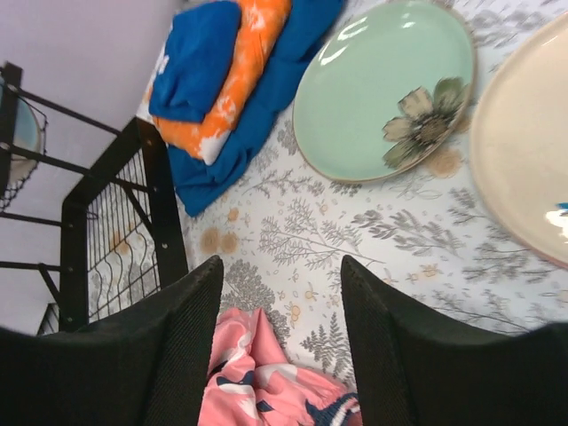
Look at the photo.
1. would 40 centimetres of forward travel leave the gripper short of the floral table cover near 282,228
No
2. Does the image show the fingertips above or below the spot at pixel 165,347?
Above
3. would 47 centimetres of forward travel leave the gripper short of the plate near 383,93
No
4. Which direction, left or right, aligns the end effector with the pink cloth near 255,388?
Left
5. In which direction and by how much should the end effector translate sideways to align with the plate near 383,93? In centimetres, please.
10.5 centimetres to the right
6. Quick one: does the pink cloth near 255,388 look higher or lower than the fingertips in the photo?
Lower
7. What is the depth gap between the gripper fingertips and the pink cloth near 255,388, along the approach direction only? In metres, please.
0.011 metres
